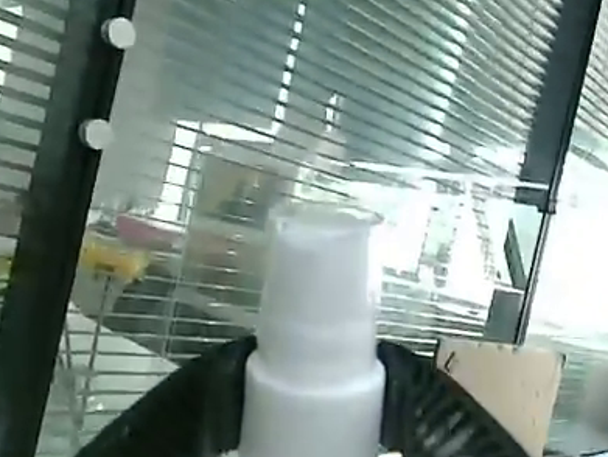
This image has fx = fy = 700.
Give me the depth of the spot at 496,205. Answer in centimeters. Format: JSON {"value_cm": 114.6}
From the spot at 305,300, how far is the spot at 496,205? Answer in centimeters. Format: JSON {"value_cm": 107.8}
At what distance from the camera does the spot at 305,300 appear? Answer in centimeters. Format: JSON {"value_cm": 11.7}
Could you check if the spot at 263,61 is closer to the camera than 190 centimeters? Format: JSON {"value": true}
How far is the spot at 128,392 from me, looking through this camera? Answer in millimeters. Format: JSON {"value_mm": 757}
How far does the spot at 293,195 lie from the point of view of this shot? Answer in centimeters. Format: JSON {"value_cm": 85.5}
